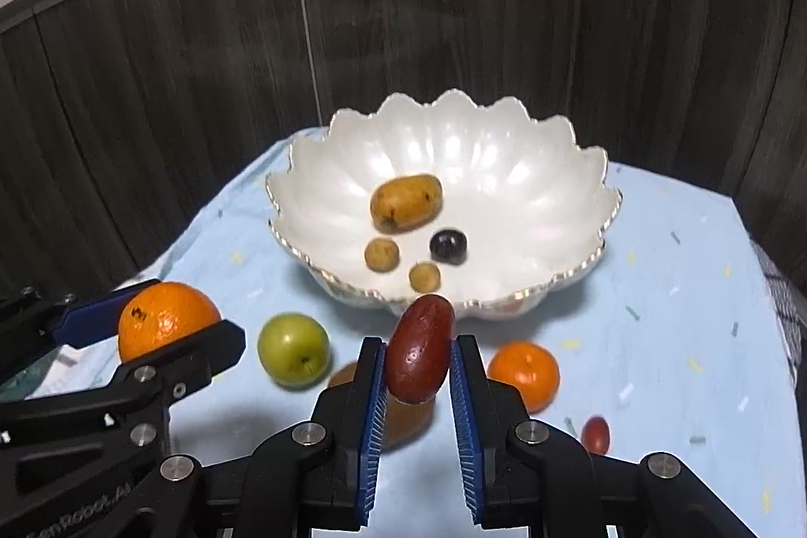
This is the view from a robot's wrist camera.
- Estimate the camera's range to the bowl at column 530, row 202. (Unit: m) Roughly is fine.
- 0.40 metres.
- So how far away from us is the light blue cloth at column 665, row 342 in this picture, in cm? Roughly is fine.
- 28 centimetres.
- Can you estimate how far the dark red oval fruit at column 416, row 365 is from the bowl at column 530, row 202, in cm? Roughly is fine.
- 32 centimetres.
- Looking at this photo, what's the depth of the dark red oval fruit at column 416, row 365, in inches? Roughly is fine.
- 4 inches.
